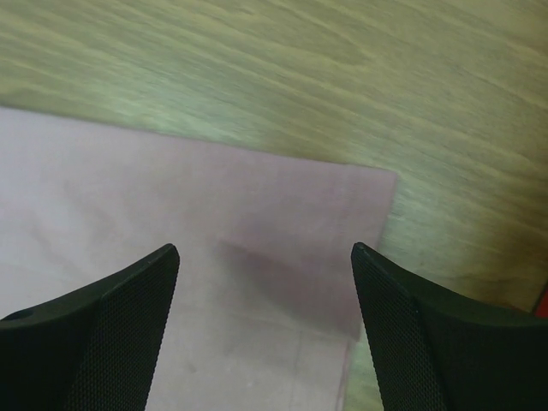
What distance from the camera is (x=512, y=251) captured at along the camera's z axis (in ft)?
0.569

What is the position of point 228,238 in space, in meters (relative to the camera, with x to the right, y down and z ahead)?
(-0.027, 0.017, 0.187)

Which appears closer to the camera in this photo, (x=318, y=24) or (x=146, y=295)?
(x=146, y=295)

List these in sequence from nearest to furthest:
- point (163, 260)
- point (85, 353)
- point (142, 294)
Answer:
point (85, 353) < point (142, 294) < point (163, 260)

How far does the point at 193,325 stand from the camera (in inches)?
7.65

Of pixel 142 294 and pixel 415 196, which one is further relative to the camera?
pixel 415 196

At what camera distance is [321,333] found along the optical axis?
18.8cm

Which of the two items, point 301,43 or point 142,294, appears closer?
point 142,294

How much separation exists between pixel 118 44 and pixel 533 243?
246mm

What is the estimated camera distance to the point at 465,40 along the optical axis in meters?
0.165

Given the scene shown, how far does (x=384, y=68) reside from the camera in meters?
0.170

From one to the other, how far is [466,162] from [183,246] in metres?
0.157

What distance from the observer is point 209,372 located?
19.7 centimetres

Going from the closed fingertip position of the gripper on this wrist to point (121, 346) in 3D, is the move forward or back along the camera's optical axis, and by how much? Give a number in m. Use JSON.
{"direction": "back", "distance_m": 0.052}

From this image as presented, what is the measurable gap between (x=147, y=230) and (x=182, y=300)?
1.77 inches

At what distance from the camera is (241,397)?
19.7 centimetres

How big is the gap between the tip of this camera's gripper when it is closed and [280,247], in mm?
37

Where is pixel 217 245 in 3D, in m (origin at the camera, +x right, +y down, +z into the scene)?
(-0.033, 0.021, 0.187)

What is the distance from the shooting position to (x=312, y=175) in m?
0.180

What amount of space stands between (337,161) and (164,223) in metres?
0.101

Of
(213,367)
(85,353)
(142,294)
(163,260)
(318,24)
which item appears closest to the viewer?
(85,353)

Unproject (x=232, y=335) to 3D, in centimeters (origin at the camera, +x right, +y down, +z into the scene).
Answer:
(-2.5, 7.4, 19.3)

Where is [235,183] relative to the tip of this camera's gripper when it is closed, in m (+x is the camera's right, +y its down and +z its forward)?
(-0.017, -0.033, 0.035)

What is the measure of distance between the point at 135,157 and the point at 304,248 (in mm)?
107

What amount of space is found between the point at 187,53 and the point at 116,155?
0.069 m

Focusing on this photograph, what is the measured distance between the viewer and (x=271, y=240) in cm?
18.5

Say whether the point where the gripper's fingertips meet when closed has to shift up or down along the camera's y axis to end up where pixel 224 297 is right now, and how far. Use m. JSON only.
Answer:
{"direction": "down", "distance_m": 0.031}
